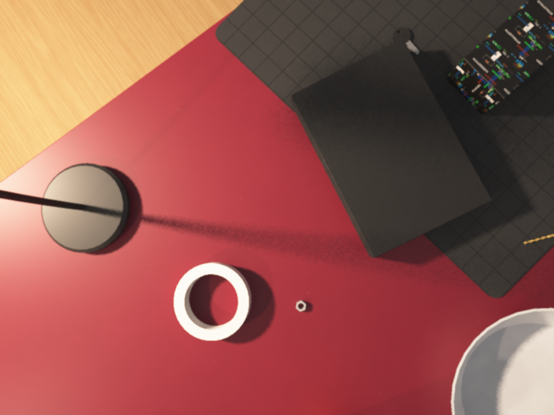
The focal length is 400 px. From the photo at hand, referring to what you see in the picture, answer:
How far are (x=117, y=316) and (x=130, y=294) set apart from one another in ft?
0.122

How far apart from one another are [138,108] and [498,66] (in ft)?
1.626

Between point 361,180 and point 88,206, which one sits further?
point 88,206

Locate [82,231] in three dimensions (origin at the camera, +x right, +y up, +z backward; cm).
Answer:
(-28.0, -3.4, -57.5)

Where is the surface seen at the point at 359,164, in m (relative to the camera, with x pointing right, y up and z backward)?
(0.108, 0.056, -0.526)

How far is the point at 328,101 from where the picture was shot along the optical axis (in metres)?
0.535

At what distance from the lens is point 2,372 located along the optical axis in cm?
58.8

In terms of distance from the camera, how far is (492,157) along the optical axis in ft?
1.820

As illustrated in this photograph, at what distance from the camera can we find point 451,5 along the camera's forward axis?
57.4 centimetres

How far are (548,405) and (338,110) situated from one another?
0.477m

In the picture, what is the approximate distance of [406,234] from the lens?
1.691ft

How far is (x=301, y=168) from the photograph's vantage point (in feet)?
1.888

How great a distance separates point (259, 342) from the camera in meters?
0.563

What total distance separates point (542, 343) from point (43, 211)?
71.6 cm

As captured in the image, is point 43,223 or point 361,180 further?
point 43,223

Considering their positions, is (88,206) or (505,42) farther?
(88,206)

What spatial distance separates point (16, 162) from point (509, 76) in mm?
1386

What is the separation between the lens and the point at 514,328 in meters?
0.535

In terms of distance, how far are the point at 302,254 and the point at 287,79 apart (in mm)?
256

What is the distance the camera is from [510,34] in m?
0.498

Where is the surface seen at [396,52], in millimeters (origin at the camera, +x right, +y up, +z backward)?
(159, 207, -533)
